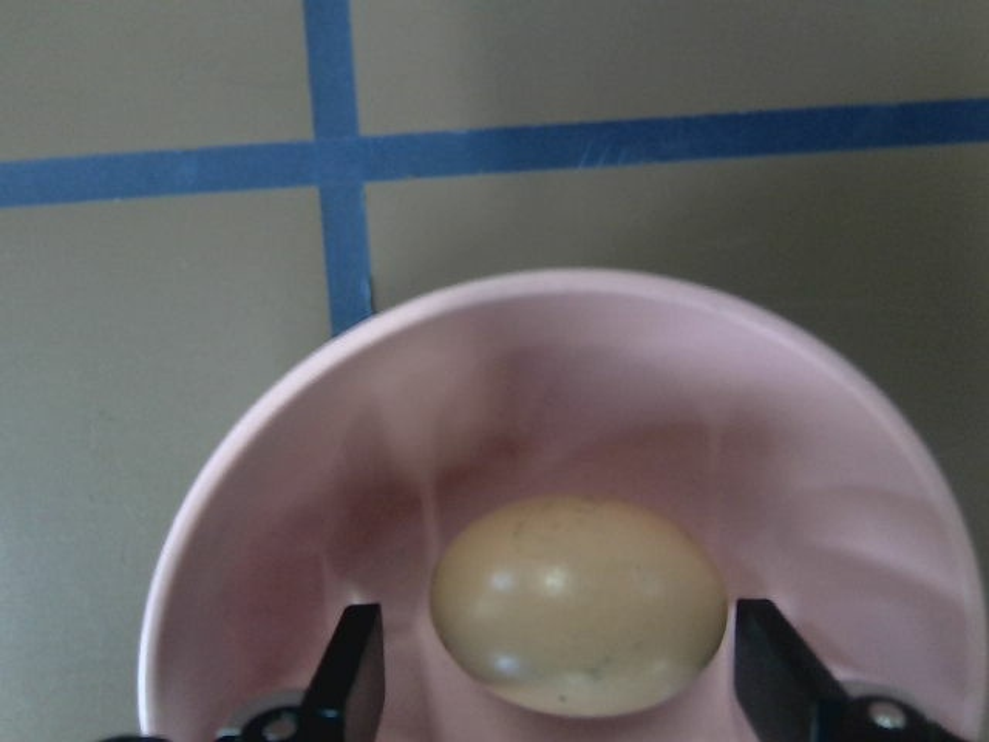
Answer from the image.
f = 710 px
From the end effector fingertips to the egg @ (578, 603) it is 3 cm.
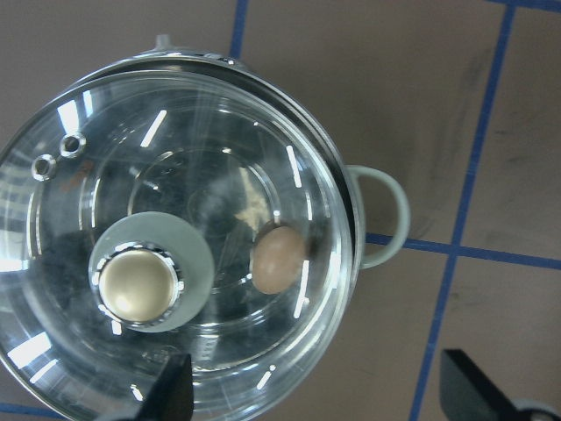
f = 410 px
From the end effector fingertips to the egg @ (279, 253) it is 16 cm.
